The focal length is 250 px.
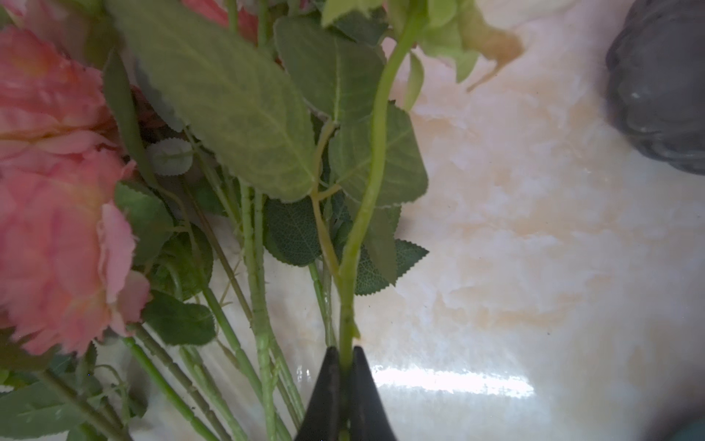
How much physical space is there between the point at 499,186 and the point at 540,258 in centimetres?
4.6

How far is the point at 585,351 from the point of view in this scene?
0.142 metres

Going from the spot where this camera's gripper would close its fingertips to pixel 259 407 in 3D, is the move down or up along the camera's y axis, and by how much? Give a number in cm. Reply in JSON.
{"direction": "down", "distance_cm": 6.8}

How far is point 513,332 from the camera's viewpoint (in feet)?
0.481

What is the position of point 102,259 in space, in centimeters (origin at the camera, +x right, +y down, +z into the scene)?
(-8.4, 1.3, 8.6)

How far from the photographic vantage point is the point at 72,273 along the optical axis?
82 millimetres

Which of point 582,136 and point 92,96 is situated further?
point 582,136

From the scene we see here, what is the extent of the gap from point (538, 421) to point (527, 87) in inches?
7.21

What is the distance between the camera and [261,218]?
0.372 feet

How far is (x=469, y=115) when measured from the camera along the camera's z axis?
14.3cm

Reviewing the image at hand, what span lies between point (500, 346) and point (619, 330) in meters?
0.064

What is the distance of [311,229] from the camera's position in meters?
0.140

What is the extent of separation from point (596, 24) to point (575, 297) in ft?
0.459

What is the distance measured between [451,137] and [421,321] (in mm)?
105

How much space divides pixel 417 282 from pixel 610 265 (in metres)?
0.107

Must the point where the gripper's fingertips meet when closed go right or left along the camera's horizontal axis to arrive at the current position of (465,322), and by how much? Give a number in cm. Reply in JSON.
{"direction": "right", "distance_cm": 7.5}

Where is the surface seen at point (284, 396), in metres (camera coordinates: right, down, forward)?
(-0.034, 0.095, 0.142)

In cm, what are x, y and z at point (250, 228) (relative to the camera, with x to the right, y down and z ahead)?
(-4.2, 0.3, 11.1)

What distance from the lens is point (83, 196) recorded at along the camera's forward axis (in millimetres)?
87

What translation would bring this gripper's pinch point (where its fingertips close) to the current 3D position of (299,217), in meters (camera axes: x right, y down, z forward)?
(-0.024, -0.052, 0.044)

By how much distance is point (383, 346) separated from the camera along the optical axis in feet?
0.512

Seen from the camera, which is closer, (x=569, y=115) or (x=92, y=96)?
(x=92, y=96)

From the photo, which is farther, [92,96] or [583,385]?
[583,385]

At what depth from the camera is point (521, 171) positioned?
0.141 meters

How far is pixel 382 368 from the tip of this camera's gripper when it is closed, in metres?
0.077
